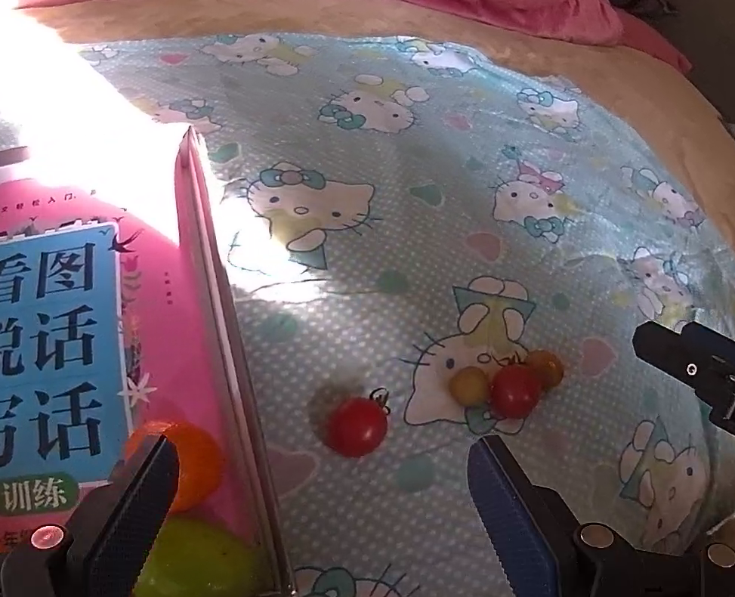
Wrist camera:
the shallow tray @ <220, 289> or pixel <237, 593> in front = pixel <237, 593>
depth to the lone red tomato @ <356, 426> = 221 mm
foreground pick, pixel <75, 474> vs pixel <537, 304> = pixel <75, 474>
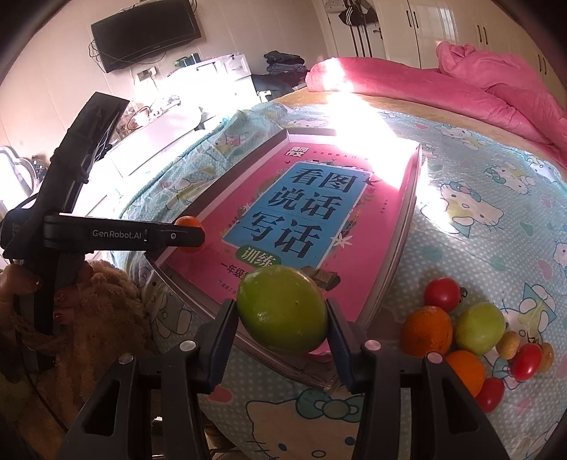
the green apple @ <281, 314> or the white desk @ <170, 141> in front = the green apple
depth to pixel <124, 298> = 175 mm
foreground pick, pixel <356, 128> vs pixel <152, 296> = pixel <152, 296>
